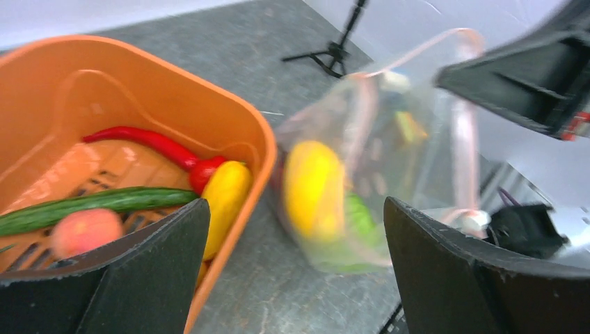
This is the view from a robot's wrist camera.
[request] Given the gripper's current pointing direction, how far ahead of the fingertips is the orange tub at x=138, y=76? Roughly is fine.
[reply] 230 millimetres.
[request] The orange tub at x=138, y=76 right of the gripper? True or false?
[reply] False.
